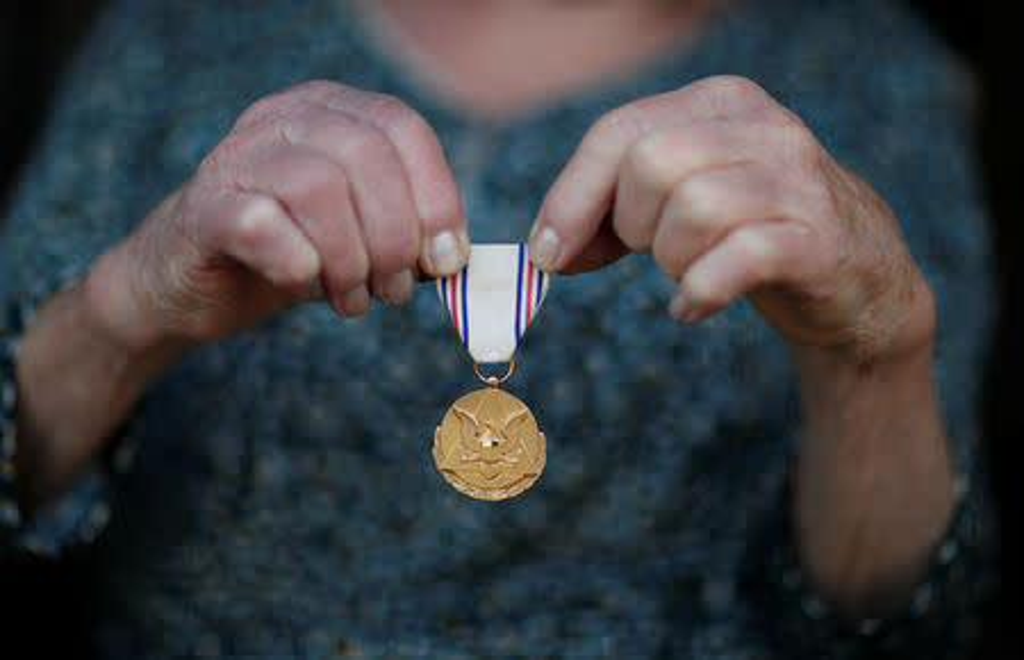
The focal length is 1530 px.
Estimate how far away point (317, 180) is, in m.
0.429
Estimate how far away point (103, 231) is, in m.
0.628
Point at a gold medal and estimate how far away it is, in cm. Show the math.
Location: (490, 442)
Edge pixels: (474, 365), (494, 499)
Span in pixels = √((494 − 474)² + (499 − 365)²) = 135 px
Real span ≈ 4.4 cm
Depth = focal length × real span / span in pixels = 1530 × 4.4 / 135 = 49.9 cm
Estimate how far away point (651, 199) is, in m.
0.433
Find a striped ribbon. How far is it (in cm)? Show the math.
Location: (494, 299)
Edge pixels: (476, 360), (510, 244)
Span in pixels = √((510 − 476)² + (360 − 244)²) = 121 px
Real span ≈ 3.7 cm
Depth = focal length × real span / span in pixels = 1530 × 3.7 / 121 = 46.8 cm
